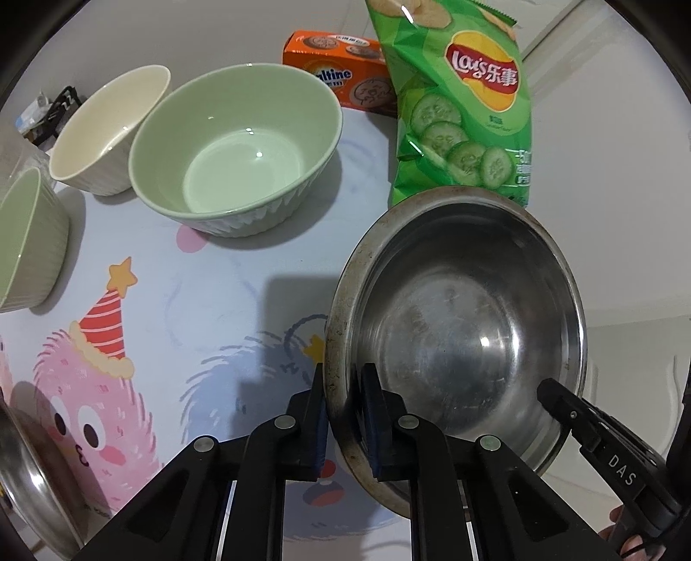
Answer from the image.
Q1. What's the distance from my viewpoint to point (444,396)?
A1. 0.155 m

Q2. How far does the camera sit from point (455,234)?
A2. 0.141 m

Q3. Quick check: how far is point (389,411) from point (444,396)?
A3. 0.087 m

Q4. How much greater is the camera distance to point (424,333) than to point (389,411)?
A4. 0.073 m

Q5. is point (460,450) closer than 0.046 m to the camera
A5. nope

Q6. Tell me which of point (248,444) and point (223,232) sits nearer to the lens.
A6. point (248,444)

